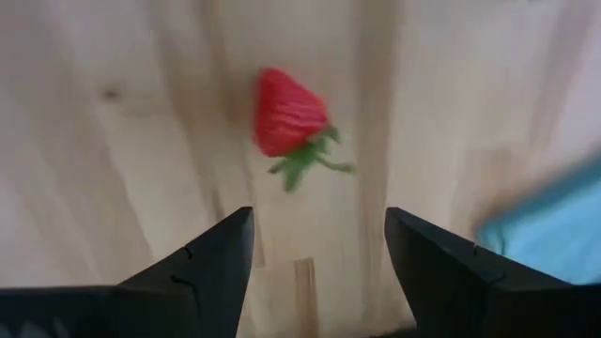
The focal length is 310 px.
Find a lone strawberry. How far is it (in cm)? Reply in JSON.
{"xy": [288, 119], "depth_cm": 12.5}
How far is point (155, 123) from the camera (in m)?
0.130
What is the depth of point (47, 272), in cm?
15.4
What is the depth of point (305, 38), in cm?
12.4
